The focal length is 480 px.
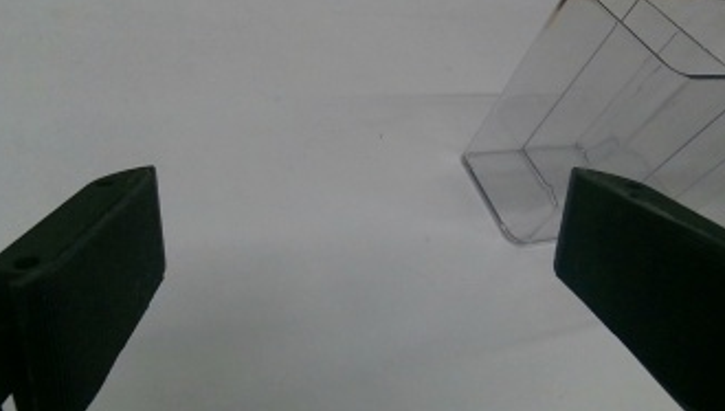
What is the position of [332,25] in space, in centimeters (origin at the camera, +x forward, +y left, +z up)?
(29.9, 1.9, 11.5)

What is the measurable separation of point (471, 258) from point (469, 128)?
89 mm

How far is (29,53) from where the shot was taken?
0.701 ft

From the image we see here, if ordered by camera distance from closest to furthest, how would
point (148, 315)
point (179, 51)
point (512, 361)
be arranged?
point (148, 315)
point (512, 361)
point (179, 51)

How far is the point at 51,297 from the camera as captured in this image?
6.0 centimetres

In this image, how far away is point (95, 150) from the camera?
0.194m

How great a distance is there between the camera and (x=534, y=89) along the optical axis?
0.696 ft

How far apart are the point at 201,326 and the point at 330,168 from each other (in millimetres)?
96

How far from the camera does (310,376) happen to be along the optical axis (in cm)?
16.7

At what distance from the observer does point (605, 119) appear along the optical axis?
0.190 meters

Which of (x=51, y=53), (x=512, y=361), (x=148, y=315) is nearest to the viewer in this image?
(x=148, y=315)

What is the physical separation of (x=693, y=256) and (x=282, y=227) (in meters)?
0.149

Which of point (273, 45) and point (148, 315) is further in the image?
point (273, 45)

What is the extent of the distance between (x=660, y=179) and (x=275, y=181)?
0.174 m

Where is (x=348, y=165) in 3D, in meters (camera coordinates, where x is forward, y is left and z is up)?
(0.231, 0.007, 0.019)

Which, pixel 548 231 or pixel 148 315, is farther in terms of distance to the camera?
pixel 548 231

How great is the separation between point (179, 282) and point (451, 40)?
247mm

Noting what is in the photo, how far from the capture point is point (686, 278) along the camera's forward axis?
78 millimetres

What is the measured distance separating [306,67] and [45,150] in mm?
139

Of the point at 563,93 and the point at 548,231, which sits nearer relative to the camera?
the point at 563,93

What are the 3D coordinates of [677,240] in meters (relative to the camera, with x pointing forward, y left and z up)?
(0.080, -0.050, -0.006)

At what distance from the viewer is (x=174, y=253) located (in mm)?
178

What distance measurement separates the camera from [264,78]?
0.252 meters
